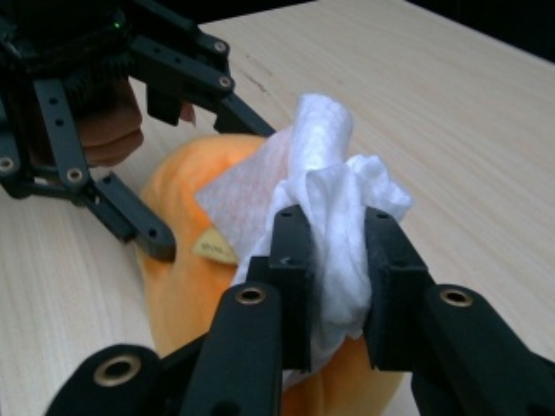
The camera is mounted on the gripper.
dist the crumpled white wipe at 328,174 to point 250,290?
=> 3.8 cm
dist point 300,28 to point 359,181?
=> 47.4 cm
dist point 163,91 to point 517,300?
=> 23.4 cm
